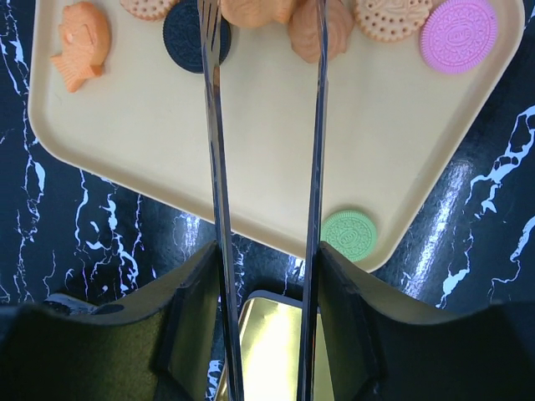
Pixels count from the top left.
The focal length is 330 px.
To come in line with the gripper, the pink cookie seen at (460, 33) has to travel across the image to the left.
The side of the image the orange fish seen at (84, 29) must move toward to reach the tan cookie seen at (385, 20) is the right.
With respect to the tray seen at (132, 127), the fingertips show up on the right side of the frame.
In this shot, the vertical image direction of the tray seen at (132, 127) with respect to the orange fish is down.
The vertical direction in the picture that takes the tan cookie seen at (385, 20) to the tray seen at (132, 127) is down.
